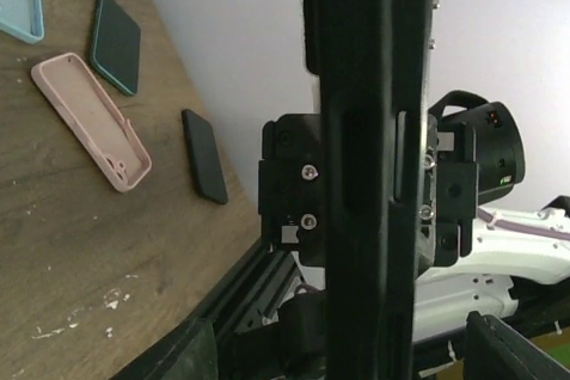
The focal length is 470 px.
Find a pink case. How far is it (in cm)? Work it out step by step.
Position in the image: (65, 79)
Edge pixels: (50, 60), (140, 179)
Apparent size = sqrt((140 - 50)**2 + (179 - 60)**2) = 149 px
Actual size ~ 15.4 cm
Distance = focal length * actual size / apparent size = 470 * 15.4 / 149 = 48.6 cm
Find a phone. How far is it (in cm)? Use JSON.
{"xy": [206, 169], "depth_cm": 68.6}
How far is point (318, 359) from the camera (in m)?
0.496
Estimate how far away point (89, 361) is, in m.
0.385
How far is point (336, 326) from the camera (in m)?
0.093
